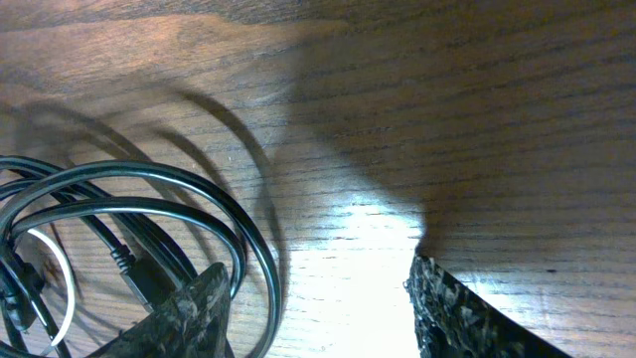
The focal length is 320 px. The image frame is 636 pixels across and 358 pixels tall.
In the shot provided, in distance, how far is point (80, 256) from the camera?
144 mm

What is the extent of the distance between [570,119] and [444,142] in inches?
1.03

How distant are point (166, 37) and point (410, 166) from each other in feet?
0.252

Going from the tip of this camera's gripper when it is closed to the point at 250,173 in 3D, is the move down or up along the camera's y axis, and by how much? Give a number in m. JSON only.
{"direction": "up", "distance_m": 0.036}

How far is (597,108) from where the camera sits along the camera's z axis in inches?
2.66

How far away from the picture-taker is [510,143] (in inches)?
2.95

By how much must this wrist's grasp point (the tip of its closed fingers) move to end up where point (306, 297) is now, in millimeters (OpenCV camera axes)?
(-3, 7, 18)

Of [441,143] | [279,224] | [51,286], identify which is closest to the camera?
[441,143]

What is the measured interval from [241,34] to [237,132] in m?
0.027

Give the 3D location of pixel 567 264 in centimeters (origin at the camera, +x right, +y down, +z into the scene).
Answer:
(6.5, 2.2, 8.2)

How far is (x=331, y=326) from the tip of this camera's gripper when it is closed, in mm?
28

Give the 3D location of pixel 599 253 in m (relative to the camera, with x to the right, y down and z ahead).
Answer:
(0.070, 0.019, 0.079)

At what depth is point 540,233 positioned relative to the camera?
0.265ft

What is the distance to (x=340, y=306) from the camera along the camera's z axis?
11.0cm

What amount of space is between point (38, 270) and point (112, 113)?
0.371 feet

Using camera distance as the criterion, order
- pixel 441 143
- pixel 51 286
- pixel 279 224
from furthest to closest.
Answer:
1. pixel 51 286
2. pixel 279 224
3. pixel 441 143

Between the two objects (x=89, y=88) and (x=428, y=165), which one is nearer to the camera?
(x=428, y=165)

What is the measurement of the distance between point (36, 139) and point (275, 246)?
0.103 meters

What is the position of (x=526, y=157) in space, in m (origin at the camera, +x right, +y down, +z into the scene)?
(0.050, -0.005, 0.075)

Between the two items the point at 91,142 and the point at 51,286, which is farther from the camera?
the point at 51,286

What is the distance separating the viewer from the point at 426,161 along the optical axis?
0.082 meters

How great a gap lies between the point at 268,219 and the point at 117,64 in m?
0.067

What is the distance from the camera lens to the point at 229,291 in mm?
94

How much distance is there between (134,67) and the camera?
3.84 inches

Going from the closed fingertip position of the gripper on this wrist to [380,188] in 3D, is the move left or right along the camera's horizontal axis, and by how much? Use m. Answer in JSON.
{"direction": "right", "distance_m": 0.018}

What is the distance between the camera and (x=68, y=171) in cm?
10.1

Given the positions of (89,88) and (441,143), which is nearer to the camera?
(441,143)
